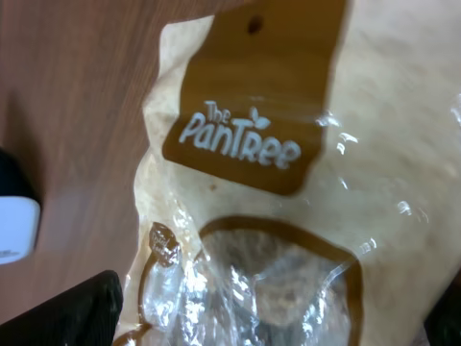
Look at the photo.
The bag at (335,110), left of the hand or right of it? Answer: right
